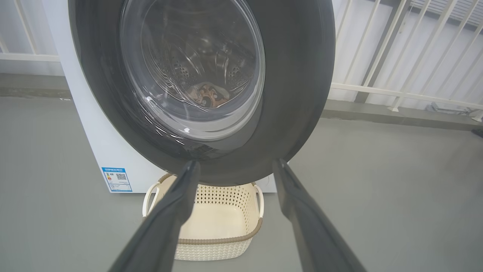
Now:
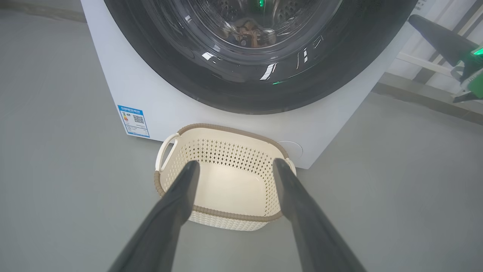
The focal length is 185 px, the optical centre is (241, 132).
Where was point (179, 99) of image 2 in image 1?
hidden
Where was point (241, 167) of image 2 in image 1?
[220, 202]
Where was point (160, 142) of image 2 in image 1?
[143, 193]
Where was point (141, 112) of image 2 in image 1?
[123, 170]
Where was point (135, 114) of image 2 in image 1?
[118, 173]
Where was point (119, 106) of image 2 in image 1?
[103, 168]
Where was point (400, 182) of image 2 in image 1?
[357, 189]
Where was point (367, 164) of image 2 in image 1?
[327, 179]
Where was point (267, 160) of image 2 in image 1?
[241, 191]
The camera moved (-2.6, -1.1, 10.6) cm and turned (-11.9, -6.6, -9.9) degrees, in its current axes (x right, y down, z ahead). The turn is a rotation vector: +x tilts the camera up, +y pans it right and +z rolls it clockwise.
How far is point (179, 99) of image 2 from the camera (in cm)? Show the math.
Match in image 1: hidden, so can't triangulate
Estimated depth: about 42.2 cm
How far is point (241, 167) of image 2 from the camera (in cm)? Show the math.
Match in image 1: (220, 202)
Lens distortion: small
Corrected for the turn = (220, 202) rotated by (11.9, 6.6, 9.9) degrees = (234, 158)
Shift in y = 158 - 167 = -9 px, too small to triangulate
Estimated depth: about 53.7 cm
